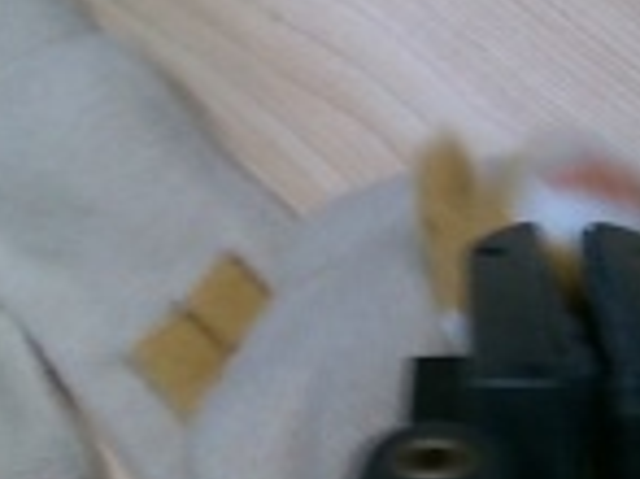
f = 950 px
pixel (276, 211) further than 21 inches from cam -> No
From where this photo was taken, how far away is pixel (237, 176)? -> 10.3 inches
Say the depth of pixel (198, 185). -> 10.0 inches
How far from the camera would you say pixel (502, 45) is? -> 11.2 inches
